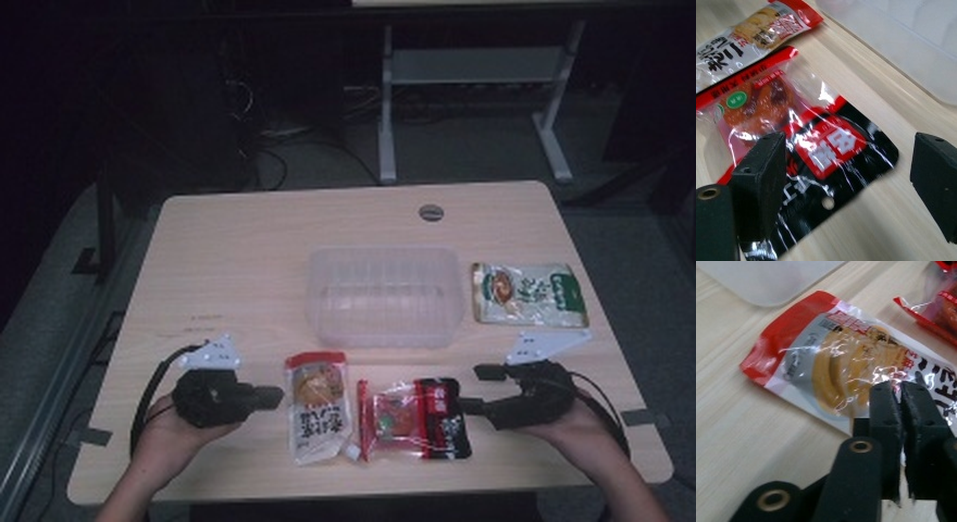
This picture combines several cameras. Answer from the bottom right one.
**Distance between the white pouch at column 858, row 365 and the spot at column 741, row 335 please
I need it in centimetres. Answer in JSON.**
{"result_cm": 8.4}

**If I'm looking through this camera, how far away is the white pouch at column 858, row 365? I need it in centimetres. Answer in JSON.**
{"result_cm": 16.1}

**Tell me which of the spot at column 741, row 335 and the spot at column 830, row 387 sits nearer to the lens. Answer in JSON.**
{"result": "spot at column 830, row 387"}

